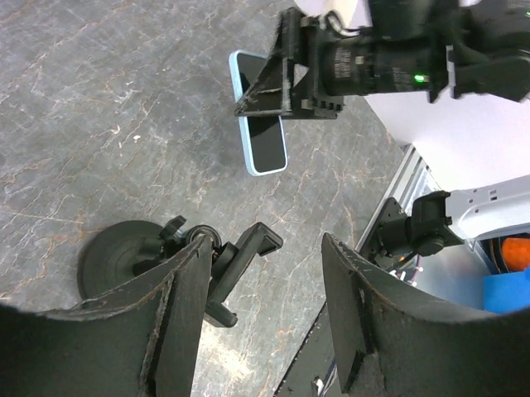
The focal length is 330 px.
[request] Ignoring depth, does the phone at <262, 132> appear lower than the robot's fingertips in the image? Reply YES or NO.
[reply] NO
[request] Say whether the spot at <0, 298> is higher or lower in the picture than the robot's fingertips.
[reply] lower
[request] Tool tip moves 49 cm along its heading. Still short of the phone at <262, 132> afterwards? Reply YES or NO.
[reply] NO
